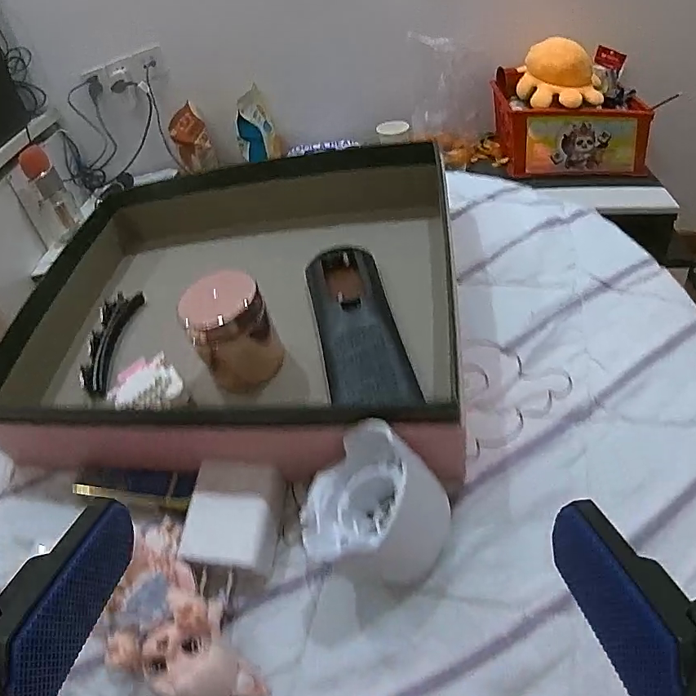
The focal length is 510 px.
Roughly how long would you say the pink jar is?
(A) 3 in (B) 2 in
A
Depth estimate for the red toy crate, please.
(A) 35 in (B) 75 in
A
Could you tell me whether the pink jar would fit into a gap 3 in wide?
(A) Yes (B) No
A
